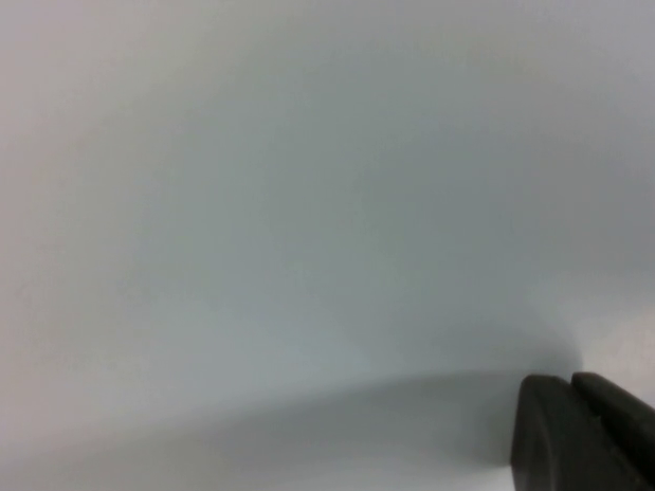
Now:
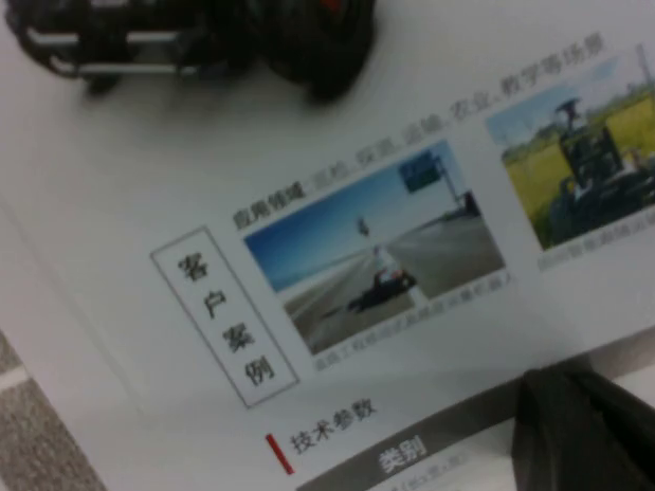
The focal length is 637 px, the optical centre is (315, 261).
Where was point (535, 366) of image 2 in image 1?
moved
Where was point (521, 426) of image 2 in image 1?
on the gripper
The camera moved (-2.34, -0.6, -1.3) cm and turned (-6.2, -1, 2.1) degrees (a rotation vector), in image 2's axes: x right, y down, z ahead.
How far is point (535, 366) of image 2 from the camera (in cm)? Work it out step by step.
Match in image 1: it moved, so can't triangulate
Depth ≈ 10.8 cm
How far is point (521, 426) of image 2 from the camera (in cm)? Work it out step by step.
Match in image 1: it moves with the camera, so can't triangulate
Depth ≈ 11.0 cm
